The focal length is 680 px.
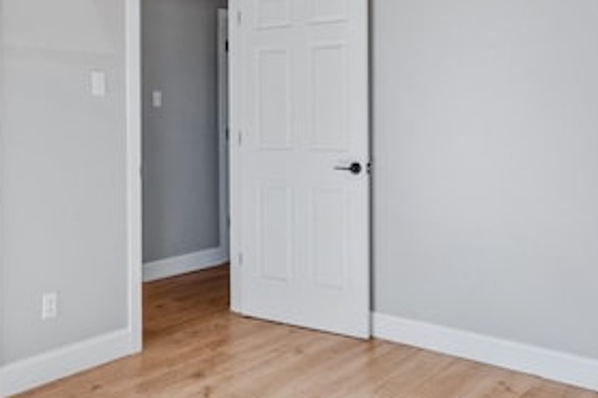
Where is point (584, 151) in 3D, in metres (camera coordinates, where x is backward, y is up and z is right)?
(-3.37, 0.24, 1.31)

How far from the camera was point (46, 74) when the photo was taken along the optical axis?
3.11 meters

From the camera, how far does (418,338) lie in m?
3.91

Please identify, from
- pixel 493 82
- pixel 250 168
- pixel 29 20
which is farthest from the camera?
pixel 250 168

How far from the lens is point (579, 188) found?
11.1 feet

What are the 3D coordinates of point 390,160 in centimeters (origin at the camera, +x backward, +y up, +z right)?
(-393, 23, 50)

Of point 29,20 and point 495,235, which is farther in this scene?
point 495,235

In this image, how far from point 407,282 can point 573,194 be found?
3.25 feet

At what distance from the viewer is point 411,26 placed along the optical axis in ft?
12.4

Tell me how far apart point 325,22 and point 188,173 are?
2.06 meters

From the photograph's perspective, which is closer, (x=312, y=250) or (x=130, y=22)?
(x=130, y=22)

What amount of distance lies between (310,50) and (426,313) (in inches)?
63.2

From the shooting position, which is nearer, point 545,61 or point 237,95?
point 545,61

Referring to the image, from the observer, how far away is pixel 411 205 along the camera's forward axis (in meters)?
3.88

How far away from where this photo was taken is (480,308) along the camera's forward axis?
3715 mm

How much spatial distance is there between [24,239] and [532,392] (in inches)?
95.7

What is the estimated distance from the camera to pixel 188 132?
5.49m

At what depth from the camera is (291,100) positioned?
410 cm

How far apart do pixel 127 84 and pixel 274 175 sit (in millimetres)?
1136

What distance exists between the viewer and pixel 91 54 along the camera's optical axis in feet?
10.9

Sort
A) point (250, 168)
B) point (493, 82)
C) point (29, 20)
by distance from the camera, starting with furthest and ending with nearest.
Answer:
point (250, 168)
point (493, 82)
point (29, 20)

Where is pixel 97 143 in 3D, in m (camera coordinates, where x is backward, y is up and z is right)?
(-3.40, 0.29, -1.03)

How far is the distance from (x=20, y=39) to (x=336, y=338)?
236 centimetres
